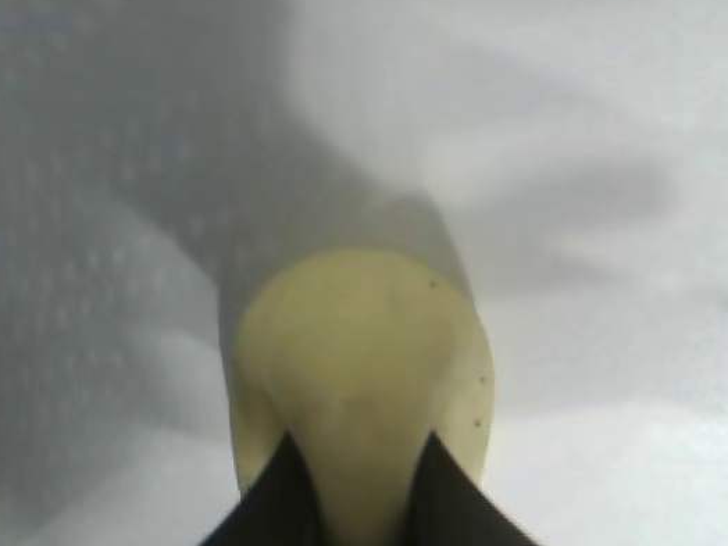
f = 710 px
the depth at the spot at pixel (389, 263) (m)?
about 0.124 m

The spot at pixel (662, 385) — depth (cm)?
about 12.8 cm

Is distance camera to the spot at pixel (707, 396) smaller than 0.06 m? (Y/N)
N

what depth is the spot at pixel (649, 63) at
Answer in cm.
about 11.3 cm

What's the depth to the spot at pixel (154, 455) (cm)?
about 15.0 cm

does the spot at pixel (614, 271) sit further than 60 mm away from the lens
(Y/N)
Y

